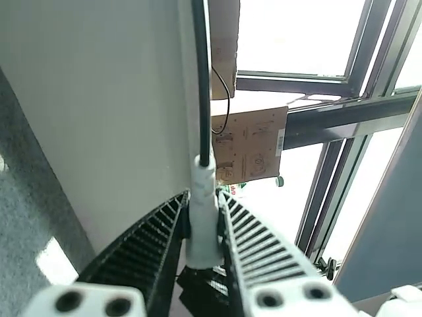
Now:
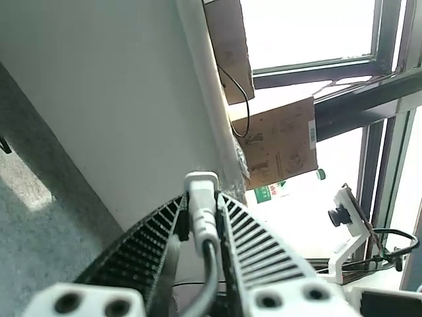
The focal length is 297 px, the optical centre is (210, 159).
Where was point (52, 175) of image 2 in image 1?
[8, 141]
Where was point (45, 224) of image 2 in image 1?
out of view
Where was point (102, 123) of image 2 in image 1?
[72, 95]
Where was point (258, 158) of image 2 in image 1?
[225, 157]
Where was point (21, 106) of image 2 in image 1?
out of view
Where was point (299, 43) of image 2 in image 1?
[281, 52]
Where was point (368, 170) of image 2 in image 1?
[320, 184]
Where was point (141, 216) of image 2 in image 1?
[97, 198]
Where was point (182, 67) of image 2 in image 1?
[169, 53]
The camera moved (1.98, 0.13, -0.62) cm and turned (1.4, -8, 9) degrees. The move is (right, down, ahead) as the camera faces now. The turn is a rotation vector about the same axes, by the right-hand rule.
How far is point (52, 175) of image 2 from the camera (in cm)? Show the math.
In image 1: (8, 141)
Lens distortion: small
With the camera's turn undone = (8, 141) rotated by (-1.4, 8, -9) degrees = (64, 176)
Parallax in x = 64 − 52 = 12 px
Pixels from centre = 64 − 210 = -146 px
Depth = (focal length × move right − pixels from centre × move ahead) ÷ parallax = (297 × 1.98 − (-146) × (-0.62)) ÷ 12 = (588.06 − 90.52) ÷ 12 = 497.54 ÷ 12 = 41.5 cm
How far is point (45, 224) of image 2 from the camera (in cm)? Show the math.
In image 1: out of view, so can't triangulate
Depth by eye ≈ 36.2 cm
